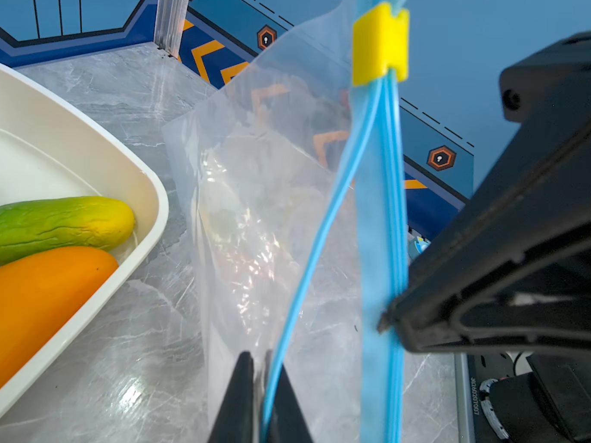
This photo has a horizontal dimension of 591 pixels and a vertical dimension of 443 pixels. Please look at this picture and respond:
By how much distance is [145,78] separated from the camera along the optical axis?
0.47 m

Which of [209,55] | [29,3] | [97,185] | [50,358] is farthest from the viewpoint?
[209,55]

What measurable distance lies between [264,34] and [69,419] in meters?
0.60

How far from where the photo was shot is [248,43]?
1.849 ft

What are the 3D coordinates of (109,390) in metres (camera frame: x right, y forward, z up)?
(-0.146, 0.217, -0.124)

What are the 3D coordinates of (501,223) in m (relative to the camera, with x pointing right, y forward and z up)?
(0.049, 0.077, 0.000)

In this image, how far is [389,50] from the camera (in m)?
0.07

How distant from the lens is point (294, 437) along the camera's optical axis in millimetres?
64

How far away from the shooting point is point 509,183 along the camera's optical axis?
81 mm

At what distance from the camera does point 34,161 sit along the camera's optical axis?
11.01 inches

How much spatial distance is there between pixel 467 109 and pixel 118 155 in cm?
53.3

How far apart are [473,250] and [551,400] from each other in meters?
0.36

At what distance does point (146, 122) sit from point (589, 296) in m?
0.47

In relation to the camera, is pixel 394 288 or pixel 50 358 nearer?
pixel 394 288

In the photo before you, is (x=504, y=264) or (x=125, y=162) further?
(x=125, y=162)

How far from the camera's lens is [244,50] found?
0.57m

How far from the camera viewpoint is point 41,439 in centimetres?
18.4
